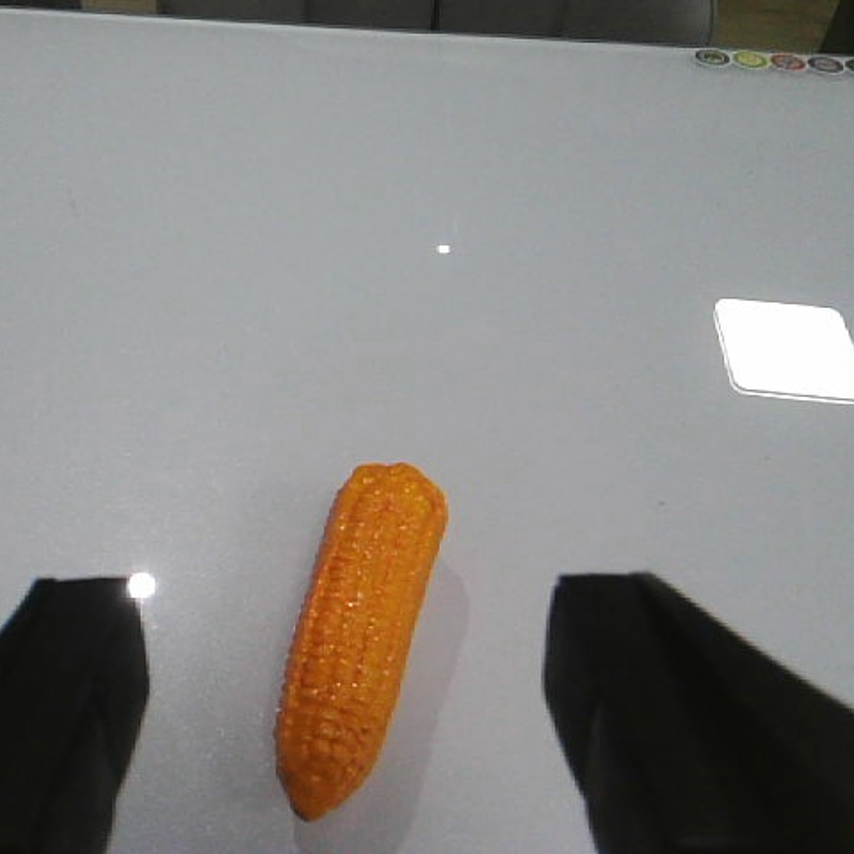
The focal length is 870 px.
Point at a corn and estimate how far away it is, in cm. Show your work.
Position in the image: (390, 511)
Endpoints: (304, 816), (401, 465)
Apparent size = √((401 - 304)² + (816 - 465)²) = 364 px
True size ≈ 13.2 cm
Depth = focal length × true size / apparent size = 870 × 13.2 / 364 = 31.5 cm
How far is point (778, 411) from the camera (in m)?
0.434
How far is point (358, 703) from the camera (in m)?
0.293
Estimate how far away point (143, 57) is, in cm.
66.5
